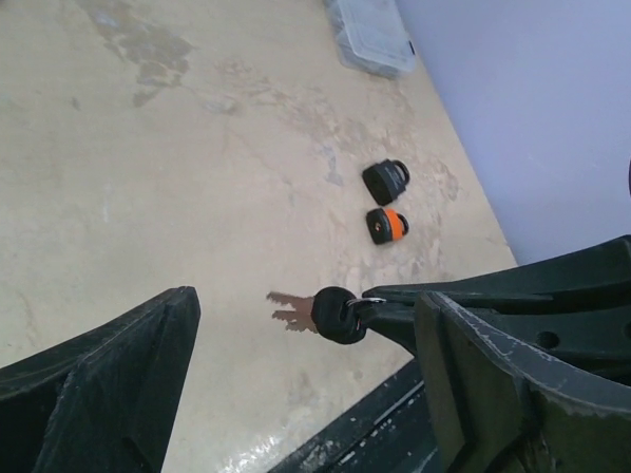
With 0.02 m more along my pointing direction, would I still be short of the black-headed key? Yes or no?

Yes

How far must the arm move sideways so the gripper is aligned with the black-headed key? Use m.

0.014 m to the right

